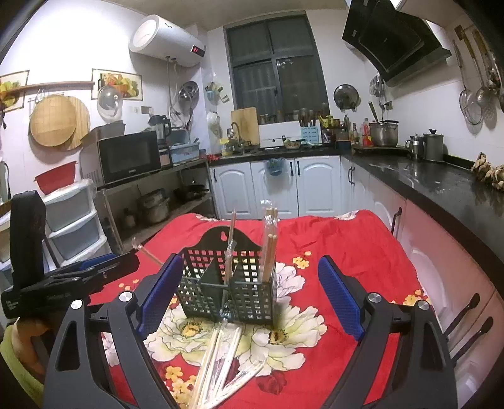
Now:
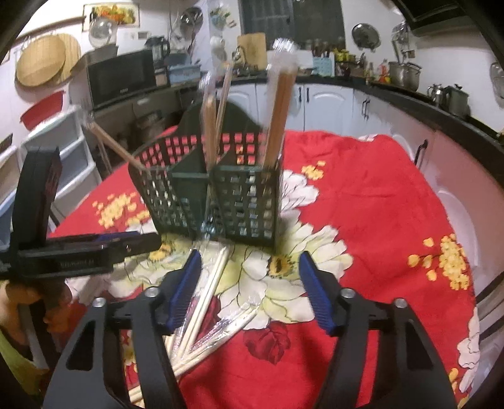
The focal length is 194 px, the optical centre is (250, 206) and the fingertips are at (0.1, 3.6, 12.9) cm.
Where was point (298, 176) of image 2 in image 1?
[289, 267]
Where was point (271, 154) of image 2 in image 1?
[266, 275]
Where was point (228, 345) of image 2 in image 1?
[246, 385]
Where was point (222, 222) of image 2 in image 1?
[236, 310]
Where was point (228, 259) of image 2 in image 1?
[242, 335]
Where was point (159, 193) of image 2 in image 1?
[189, 292]
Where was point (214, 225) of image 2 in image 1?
[229, 311]
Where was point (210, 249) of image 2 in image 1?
[228, 328]
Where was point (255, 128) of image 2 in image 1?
[255, 247]
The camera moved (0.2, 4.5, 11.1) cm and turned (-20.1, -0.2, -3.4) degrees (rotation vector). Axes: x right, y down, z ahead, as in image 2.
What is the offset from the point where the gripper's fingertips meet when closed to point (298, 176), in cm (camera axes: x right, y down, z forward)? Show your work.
Same point in image 1: (289, 267)
Lens distortion: too large to triangulate
Depth by eye ≈ 33.1 cm
Right of the camera ≈ 8.5 cm
Down from the camera ≈ -5.3 cm
Offset = (right, down, depth) − fingertips = (8.5, -5.3, 33.1) − (0.1, 3.6, 12.9) = (8.4, -8.9, 20.2) cm
Between the fingers? no
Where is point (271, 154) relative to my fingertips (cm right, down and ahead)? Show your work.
Same point in image 1: (266, 275)
Lens distortion: too large to triangulate
Depth by eye ≈ 15.1 cm
Right of the camera = (x − centre x) × depth / focal length = (271 − 250) × 15.1 / 194 = 1.6 cm
Down from the camera = (y − centre y) × depth / focal length = (154 − 206) × 15.1 / 194 = -4.0 cm
Offset = (right, down, depth) − fingertips = (1.6, -4.0, 15.1) − (0.1, 3.6, 12.9) = (1.5, -7.6, 2.2) cm
Between the fingers? no
